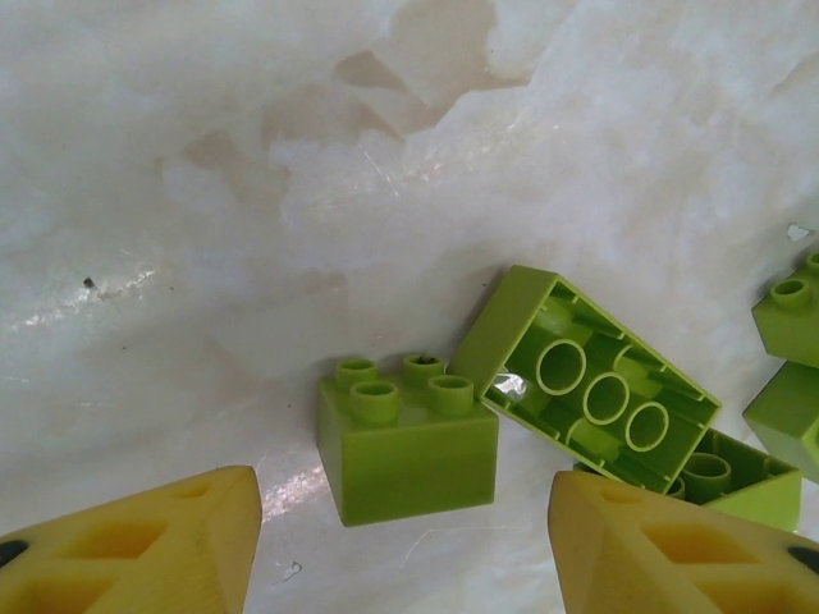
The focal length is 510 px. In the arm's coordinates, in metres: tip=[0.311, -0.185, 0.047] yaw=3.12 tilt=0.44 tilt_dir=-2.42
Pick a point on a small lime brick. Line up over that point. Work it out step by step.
Small lime brick: at (407, 445)
Going straight down, the gripper lands at: (404, 493)
Offset right in the image ~ 0.001 m
Offset up in the image ~ 0.009 m
Image right, in the arm's axes = (cos(yaw), sin(yaw)) = (cos(3.12), sin(3.12)) = (-1.000, 0.022)
Image up, in the arm's axes = (-sin(yaw), cos(yaw)) = (-0.022, -1.000)
Move = offset right * image right + offset up * image up = 0.001 * (-1.000, 0.022) + 0.009 * (-0.022, -1.000) = (-0.001, -0.009) m
Goal = tip + move = (0.311, -0.185) + (-0.001, -0.009) = (0.310, -0.194) m
Distance to move = sqrt((-0.001)**2 + (-0.009)**2) = 0.009 m
Lined up before moving (within 0.02 m)? 0.009 < 0.02, so yes
